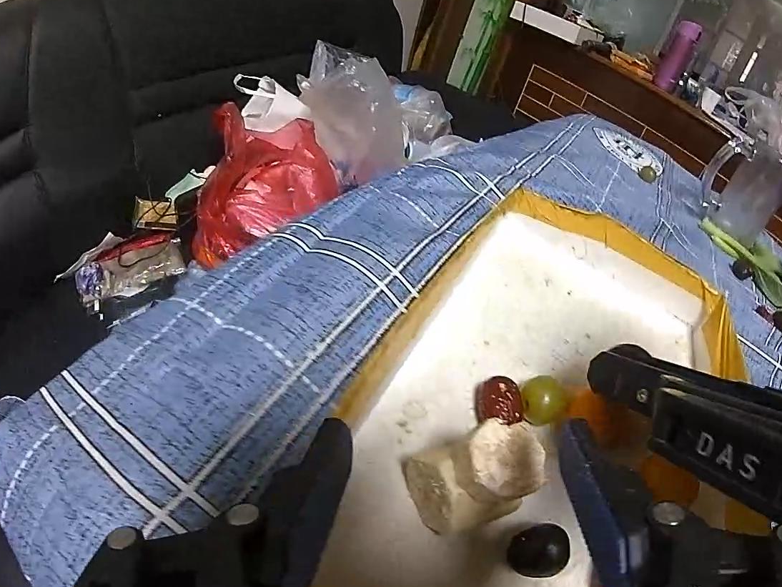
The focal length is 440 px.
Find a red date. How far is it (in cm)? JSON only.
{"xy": [500, 399], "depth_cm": 19.4}
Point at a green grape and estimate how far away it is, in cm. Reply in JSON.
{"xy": [545, 400], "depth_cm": 20.1}
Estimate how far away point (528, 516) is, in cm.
17.3
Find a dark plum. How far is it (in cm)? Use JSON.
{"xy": [537, 550], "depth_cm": 14.3}
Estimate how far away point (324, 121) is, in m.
0.62
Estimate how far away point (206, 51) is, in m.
0.64
